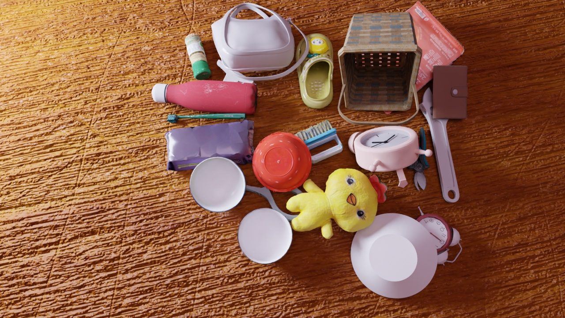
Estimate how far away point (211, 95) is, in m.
0.893
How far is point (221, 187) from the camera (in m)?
0.843
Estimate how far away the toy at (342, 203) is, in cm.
85.1
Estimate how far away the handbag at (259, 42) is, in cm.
96.9
